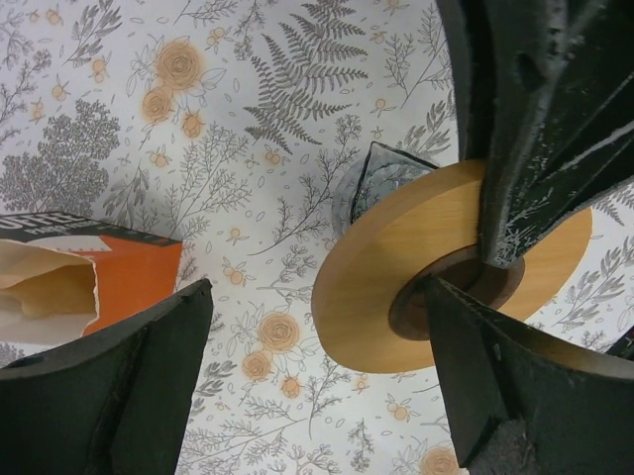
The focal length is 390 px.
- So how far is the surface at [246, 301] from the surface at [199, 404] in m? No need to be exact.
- approx. 0.12 metres
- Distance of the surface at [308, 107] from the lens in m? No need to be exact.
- approx. 0.35 metres
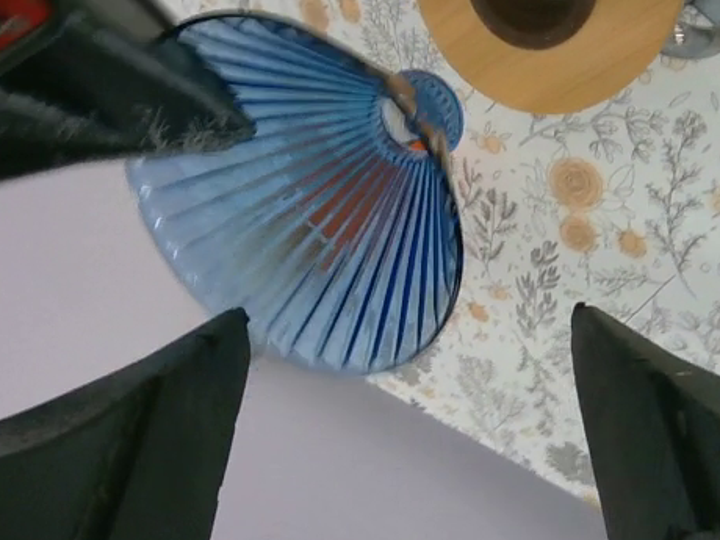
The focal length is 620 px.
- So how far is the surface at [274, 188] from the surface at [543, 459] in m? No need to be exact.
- approx. 0.52 metres
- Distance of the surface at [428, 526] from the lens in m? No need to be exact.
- approx. 0.67 metres
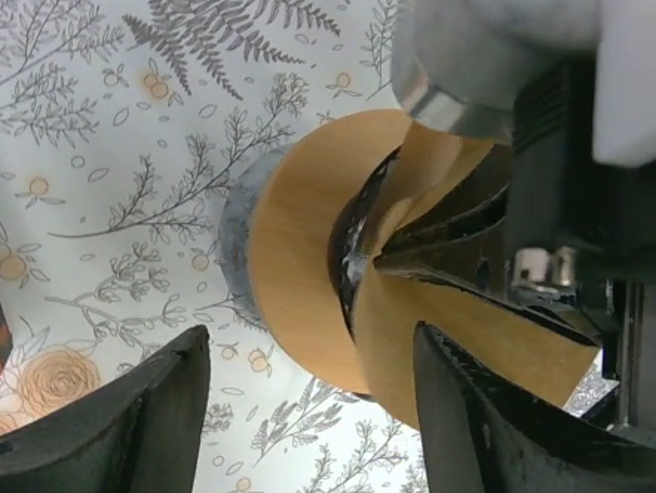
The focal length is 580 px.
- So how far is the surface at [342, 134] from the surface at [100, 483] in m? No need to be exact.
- approx. 0.19 metres
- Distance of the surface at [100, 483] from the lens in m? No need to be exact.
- approx. 0.07 metres
